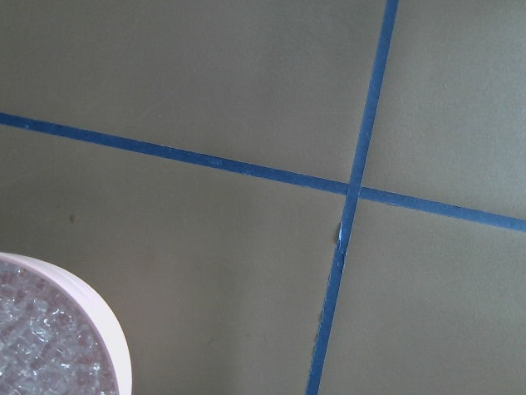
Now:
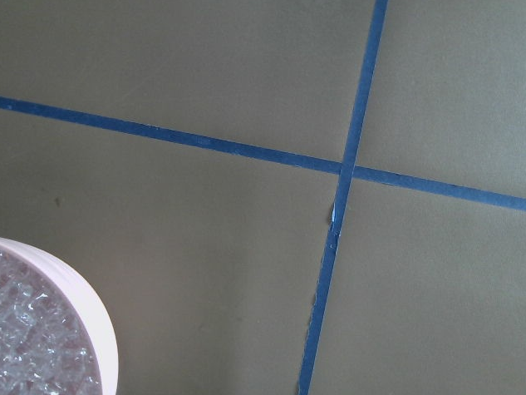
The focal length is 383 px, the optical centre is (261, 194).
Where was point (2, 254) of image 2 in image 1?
[21, 270]
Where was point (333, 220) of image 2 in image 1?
[340, 239]
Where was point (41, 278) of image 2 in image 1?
[58, 294]
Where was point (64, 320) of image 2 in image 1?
[79, 336]
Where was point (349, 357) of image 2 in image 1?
[355, 373]
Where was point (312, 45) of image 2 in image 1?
[320, 71]
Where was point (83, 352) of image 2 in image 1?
[97, 367]
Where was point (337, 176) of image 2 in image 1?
[344, 197]
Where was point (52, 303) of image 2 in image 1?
[68, 318]
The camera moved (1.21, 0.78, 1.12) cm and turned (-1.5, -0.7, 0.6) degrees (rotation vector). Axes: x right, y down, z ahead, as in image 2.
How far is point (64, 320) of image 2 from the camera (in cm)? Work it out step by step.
In image 1: (79, 336)
Lens distortion: small
Without the rotation = (79, 336) rotated by (1.5, 0.7, -0.6) degrees = (88, 326)
Shift in x = 88 - 64 = 24 px
Pixels from centre = 88 - 261 = -173 px
Depth = (focal length * move right - pixels from centre * move ahead) / shift = (383 * 1.21 - (-173) * 1.12) / 24 = (463.43 - (-193.76)) / 24 = 657.19 / 24 = 27.4 cm
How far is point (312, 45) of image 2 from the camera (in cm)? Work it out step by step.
In image 1: (320, 71)
Lens distortion: small
Without the rotation = (320, 71) rotated by (1.5, 0.7, -0.6) degrees = (324, 59)
Shift in y = 59 - 45 = 14 px
Pixels from centre = 59 - 194 = -135 px
Depth = (focal length * move down - pixels from centre * move ahead) / shift = (383 * 0.78 - (-135) * 1.12) / 14 = (298.74 - (-151.2)) / 14 = 449.94 / 14 = 32.1 cm
